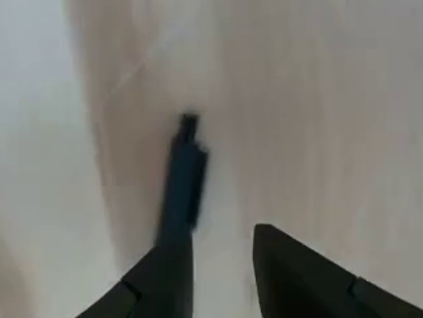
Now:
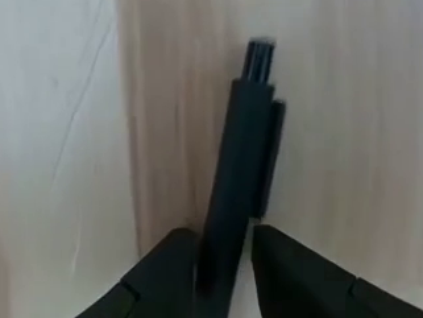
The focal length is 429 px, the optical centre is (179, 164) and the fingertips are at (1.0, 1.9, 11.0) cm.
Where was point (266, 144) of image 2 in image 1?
[195, 176]
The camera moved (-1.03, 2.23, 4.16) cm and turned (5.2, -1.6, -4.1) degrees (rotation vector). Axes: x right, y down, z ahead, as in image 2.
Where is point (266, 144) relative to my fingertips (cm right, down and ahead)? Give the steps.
Same point in image 1: (195, 176)
Lens distortion: small
Corrected for the turn = (195, 176) rotated by (-5.2, 1.6, 4.1) degrees = (205, 217)
Shift in y = 217 − 144 = 73 px
Pixels from centre = 217 − 164 = 53 px
Depth = (focal length × move down − pixels from centre × move ahead) / shift = (429 × 2.23 − 53 × 4.16) / 73 = (956.67 − 220.48) / 73 = 736.19 / 73 = 10.1 cm
Right of the camera = (x − centre x) × depth / focal length = (266 − 179) × 10.1 / 429 = 2.0 cm
Down from the camera = (y − centre y) × depth / focal length = (144 − 164) × 10.1 / 429 = -0.5 cm
Offset = (right, down, depth) − fingertips = (2.0, -0.5, 10.1) − (1.0, 1.9, 11.0) = (1.0, -2.4, -0.9) cm
Between the fingers? no
